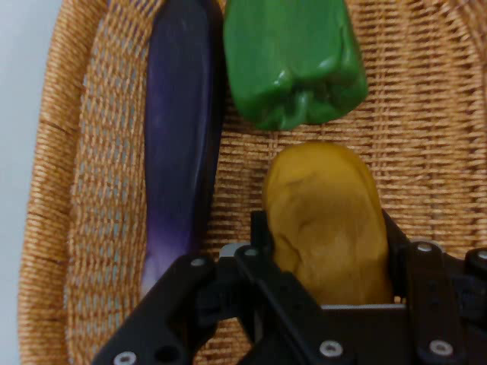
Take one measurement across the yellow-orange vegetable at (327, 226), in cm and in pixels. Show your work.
Real size ≈ 4.2 cm
Edges: (273, 237), (383, 215)
Size in the image = √((383 − 273)² + (237 − 215)²) = 112 px
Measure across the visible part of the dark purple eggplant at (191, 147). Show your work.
Real size ≈ 3.9 cm
Edges: (145, 146), (218, 149)
Size in the image = √((218 − 145)² + (149 − 146)²) = 73 px
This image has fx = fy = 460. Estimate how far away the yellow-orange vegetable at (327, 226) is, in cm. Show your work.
Depth = focal length × real size ÷ size in the image = 460 × 4.2 ÷ 112 = 17.2 cm
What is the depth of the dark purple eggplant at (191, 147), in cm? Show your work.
Depth = focal length × real size ÷ size in the image = 460 × 3.9 ÷ 73 = 24.6 cm
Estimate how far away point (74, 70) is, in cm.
24.5
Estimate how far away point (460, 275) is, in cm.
14.1
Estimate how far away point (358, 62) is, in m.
0.209
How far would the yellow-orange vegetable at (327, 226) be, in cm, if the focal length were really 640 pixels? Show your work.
Depth = focal length × real size ÷ size in the image = 640 × 4.2 ÷ 112 = 24.0 cm
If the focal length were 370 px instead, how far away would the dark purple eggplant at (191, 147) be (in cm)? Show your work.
Depth = focal length × real size ÷ size in the image = 370 × 3.9 ÷ 73 = 19.8 cm
